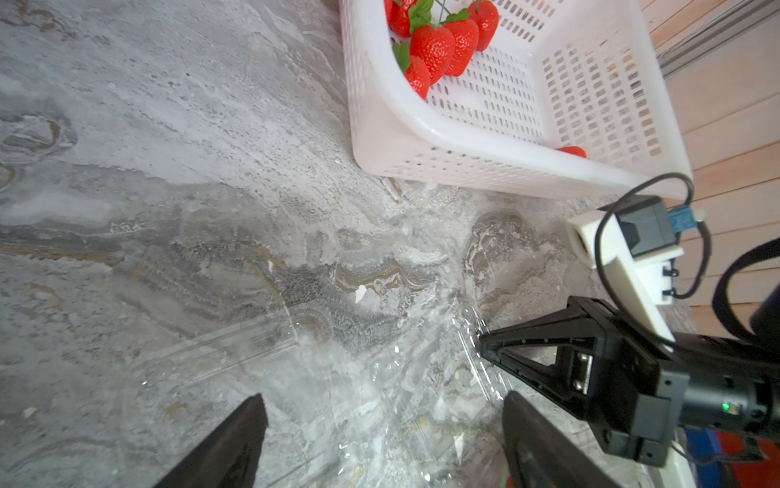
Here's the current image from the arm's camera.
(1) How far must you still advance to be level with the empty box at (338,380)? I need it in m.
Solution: 0.057 meters
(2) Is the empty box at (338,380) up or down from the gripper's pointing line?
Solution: Down
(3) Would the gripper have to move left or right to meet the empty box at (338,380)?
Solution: Left
